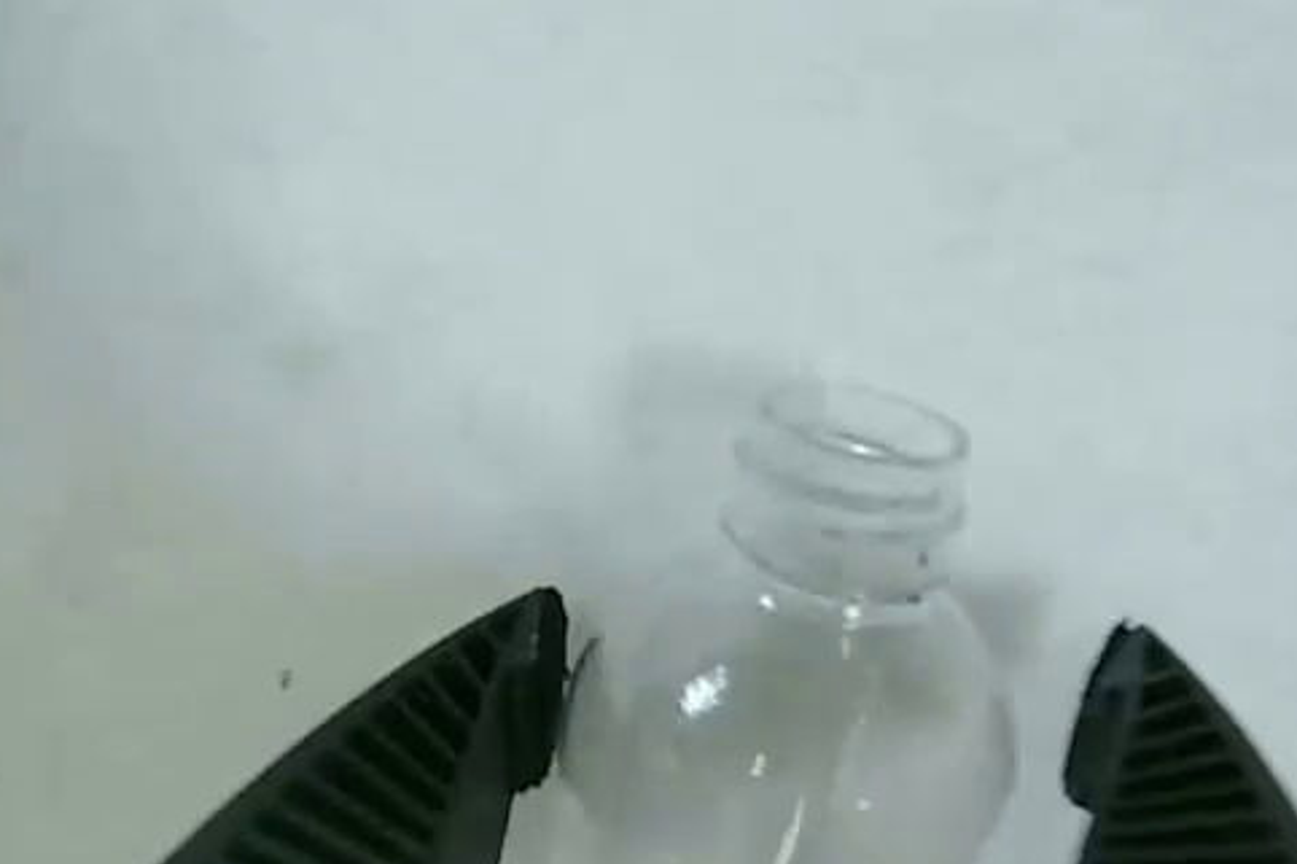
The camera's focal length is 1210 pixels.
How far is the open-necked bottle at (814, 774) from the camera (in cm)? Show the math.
Real size ~ 4.9 cm
Edge pixels: (569, 765), (1010, 782)
Size in the image = sqrt((1010 - 569)**2 + (782 - 765)**2) = 441 px
Distance from the camera = focal length * real size / size in the image = 1210 * 4.9 / 441 = 13.4 cm
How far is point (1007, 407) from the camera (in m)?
0.122
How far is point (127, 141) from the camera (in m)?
0.116
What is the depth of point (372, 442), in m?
0.127
